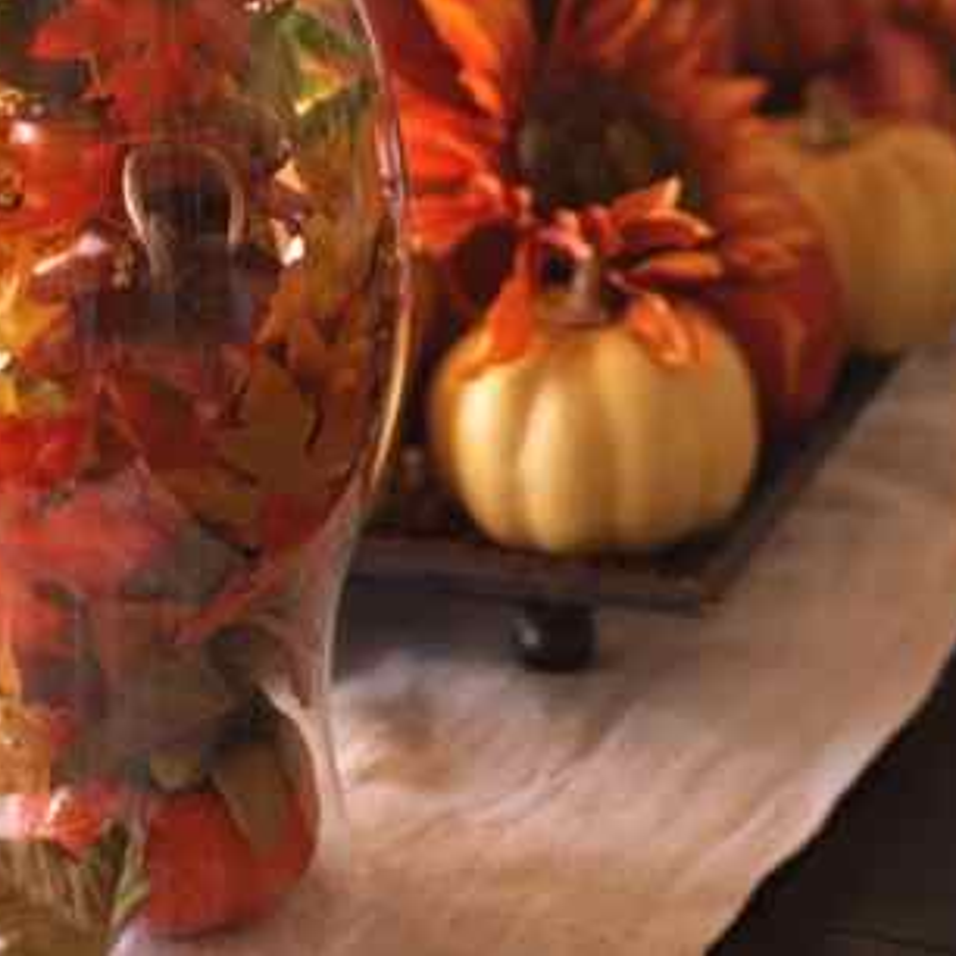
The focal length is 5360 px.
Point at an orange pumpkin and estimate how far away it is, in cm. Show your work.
Position in the image: (788, 338)
Edges: (785, 435), (810, 248)
Size in the image = sqrt((810 - 785)^2 + (435 - 248)^2) = 189 px
Physical size ≈ 4.4 cm
Distance from the camera = focal length * physical size / size in the image = 5360 * 4.4 / 189 = 124.8 cm
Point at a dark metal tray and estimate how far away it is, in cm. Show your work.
Position in the image: (617, 579)
Edges: (354, 579), (891, 367)
Size in the image = sqrt((891 - 354)^2 + (579 - 367)^2) = 577 px
Physical size ≈ 12.9 cm
Distance from the camera = focal length * physical size / size in the image = 5360 * 12.9 / 577 = 119.8 cm
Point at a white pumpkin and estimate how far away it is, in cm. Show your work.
Position in the image: (595, 438)
Edges: (429, 438), (757, 442)
Size in the image = sqrt((757 - 429)^2 + (442 - 438)^2) = 328 px
Physical size ≈ 7.3 cm
Distance from the camera = focal length * physical size / size in the image = 5360 * 7.3 / 328 = 119.3 cm
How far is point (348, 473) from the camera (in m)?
1.084
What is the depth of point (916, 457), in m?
1.317
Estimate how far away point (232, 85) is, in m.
1.052
